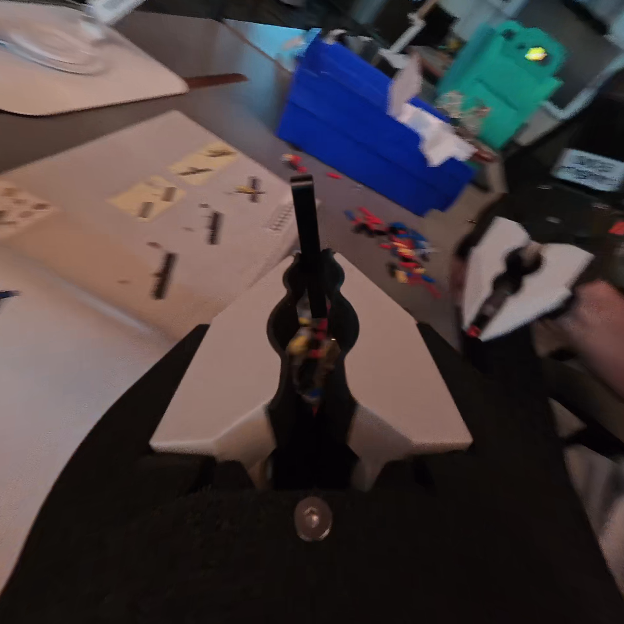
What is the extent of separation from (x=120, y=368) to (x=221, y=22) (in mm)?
750

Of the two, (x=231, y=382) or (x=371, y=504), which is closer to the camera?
(x=371, y=504)

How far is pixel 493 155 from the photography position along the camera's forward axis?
103.4 centimetres

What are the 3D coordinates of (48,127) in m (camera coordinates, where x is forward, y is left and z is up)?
(0.265, 0.221, 0.155)

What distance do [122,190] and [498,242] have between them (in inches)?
11.65

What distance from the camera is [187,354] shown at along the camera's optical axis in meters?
0.086

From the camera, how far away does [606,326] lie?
328 mm

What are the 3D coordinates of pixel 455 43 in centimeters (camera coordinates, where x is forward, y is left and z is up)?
(443.6, -207.8, 390.2)

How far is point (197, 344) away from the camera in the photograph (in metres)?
0.089

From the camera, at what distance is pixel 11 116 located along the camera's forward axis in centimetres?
25.4

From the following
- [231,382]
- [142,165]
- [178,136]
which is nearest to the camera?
[231,382]

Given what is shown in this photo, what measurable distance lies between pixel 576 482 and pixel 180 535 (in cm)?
48.9

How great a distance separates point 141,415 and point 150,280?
0.588 feet

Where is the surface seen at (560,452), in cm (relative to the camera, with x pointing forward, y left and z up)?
(29.2, -22.4, -12.6)

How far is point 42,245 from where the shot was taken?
0.674 ft

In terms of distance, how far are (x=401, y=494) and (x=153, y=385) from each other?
0.059 meters

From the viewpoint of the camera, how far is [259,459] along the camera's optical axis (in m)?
0.073

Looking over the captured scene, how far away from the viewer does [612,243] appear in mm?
215

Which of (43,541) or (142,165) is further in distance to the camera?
(142,165)

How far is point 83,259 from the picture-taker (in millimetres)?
212

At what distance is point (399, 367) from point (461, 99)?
130.9cm

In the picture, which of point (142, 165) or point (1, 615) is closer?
point (1, 615)

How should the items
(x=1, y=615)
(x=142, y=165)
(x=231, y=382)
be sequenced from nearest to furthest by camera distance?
(x=1, y=615) < (x=231, y=382) < (x=142, y=165)
